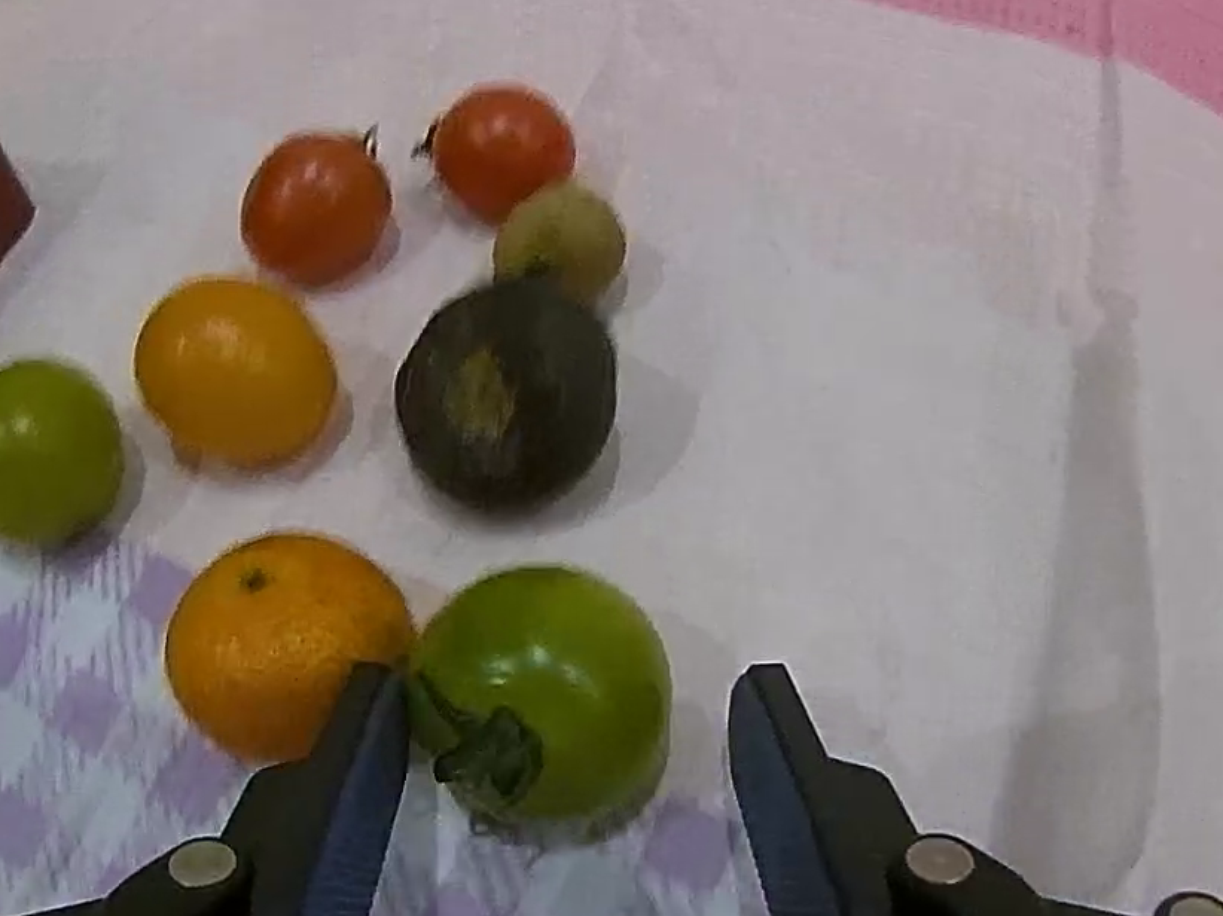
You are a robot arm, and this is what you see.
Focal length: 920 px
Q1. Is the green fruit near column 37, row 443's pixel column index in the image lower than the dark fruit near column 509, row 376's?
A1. Yes.

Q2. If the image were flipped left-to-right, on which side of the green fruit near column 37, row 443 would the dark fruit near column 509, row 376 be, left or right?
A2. Left.

